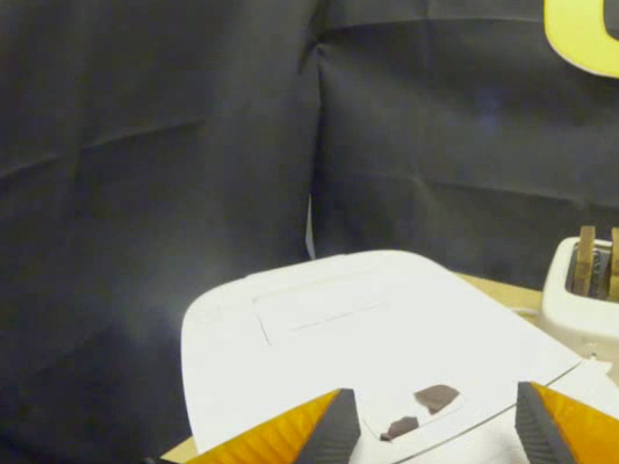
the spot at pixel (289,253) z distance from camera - 1.043 m
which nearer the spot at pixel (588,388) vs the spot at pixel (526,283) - the spot at pixel (588,388)
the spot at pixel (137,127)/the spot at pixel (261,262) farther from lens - the spot at pixel (261,262)
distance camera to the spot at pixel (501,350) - 0.196 m
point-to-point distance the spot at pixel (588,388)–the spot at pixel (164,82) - 0.860 m
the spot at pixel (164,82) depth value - 0.698 m
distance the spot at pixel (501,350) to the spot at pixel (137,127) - 0.772 m
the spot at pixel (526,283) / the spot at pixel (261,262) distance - 0.666 m
